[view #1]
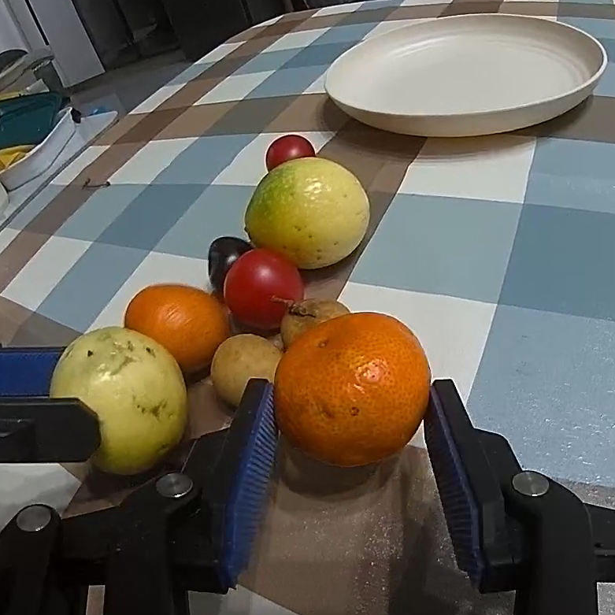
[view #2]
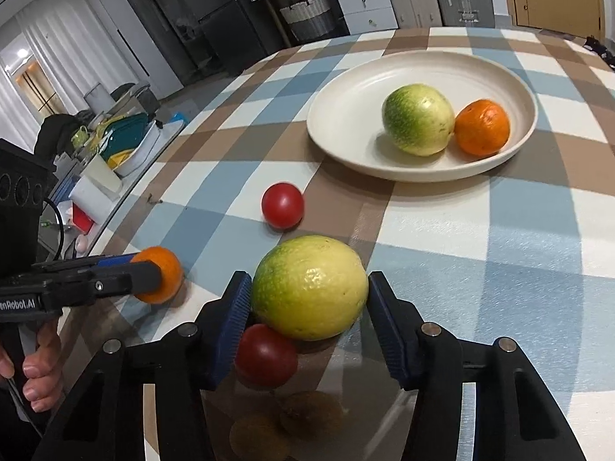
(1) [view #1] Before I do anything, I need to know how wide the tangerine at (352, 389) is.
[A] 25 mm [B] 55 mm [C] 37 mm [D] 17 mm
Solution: [C]
